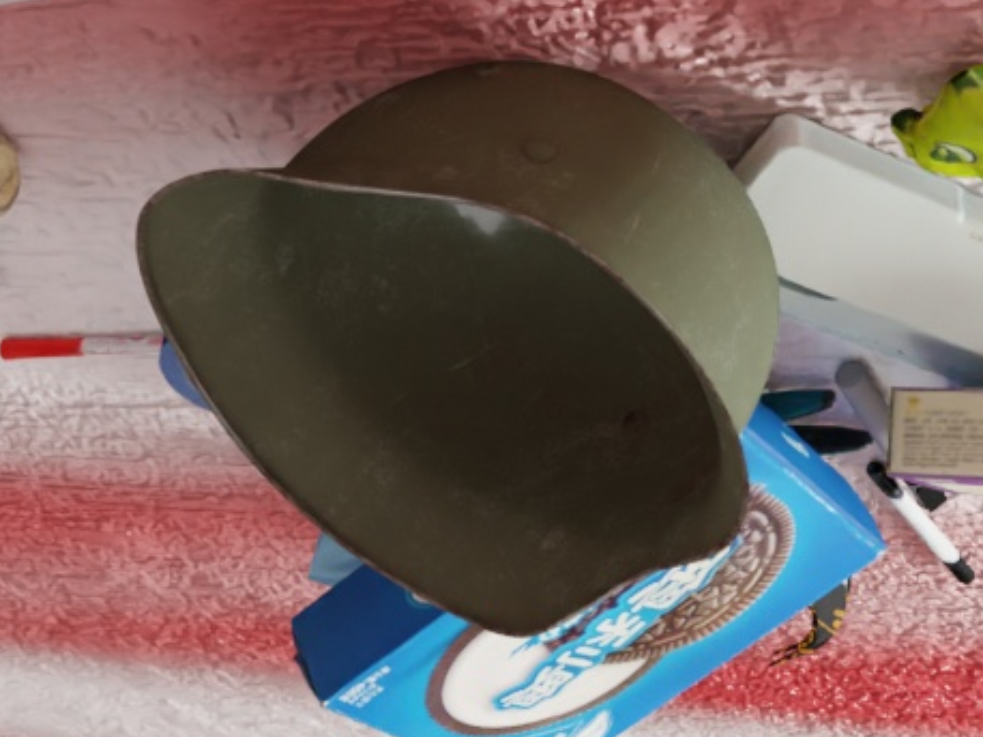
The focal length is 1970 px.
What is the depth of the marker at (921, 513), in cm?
107.8
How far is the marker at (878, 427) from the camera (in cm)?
97.9
